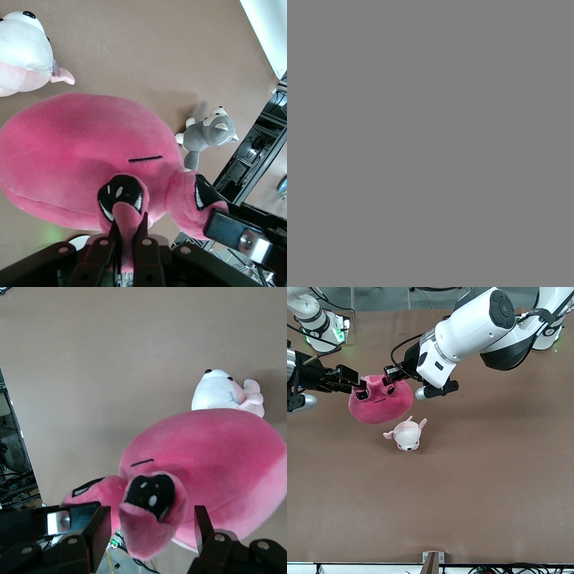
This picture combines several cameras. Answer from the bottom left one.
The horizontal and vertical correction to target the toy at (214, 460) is 50 millimetres to the right and 32 millimetres up.
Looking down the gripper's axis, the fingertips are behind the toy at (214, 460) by 32 millimetres.
